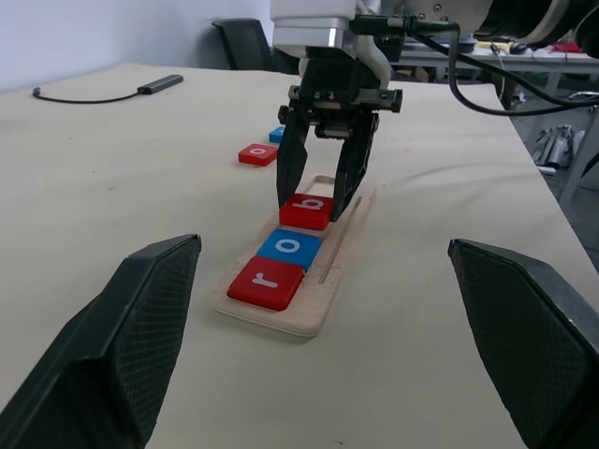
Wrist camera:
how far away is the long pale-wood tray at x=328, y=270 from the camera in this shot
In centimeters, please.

23.3 centimeters.

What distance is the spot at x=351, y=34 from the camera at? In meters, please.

0.203 meters.

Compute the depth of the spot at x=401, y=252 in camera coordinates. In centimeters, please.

26.1 centimeters.

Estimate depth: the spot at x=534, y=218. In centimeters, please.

30.4 centimeters.

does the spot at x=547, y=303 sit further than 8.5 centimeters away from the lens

No.

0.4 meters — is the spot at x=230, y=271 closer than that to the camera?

Yes.

